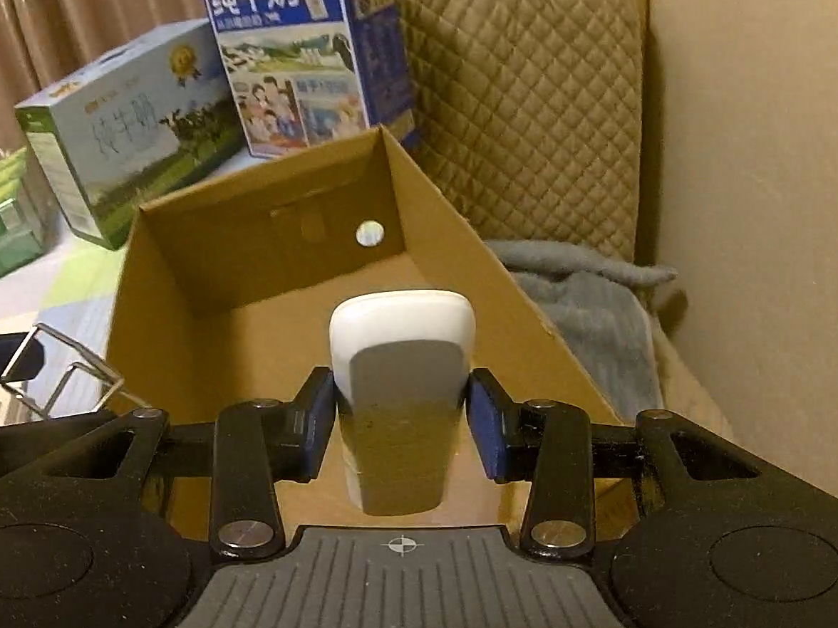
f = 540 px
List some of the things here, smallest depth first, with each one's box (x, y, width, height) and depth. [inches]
- brown cardboard box: [108, 130, 509, 407]; 18.1 in
- blue milk carton box: [16, 19, 227, 229]; 23.8 in
- gray folded cloth: [487, 240, 189, 181]; 28.8 in

